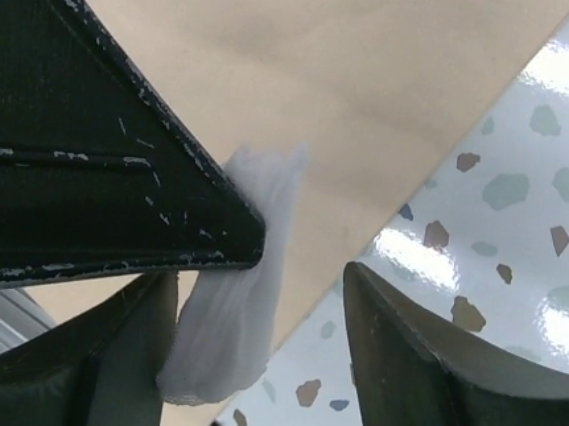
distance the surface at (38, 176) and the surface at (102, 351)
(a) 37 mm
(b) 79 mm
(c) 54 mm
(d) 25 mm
(a)
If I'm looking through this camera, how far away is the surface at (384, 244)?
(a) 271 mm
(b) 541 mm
(a)
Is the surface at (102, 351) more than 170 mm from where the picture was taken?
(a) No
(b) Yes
(a)
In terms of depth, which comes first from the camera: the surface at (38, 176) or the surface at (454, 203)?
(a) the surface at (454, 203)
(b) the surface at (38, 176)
(b)
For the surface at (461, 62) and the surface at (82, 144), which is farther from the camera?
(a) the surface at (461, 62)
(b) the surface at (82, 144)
(a)
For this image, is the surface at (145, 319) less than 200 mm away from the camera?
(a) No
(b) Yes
(b)
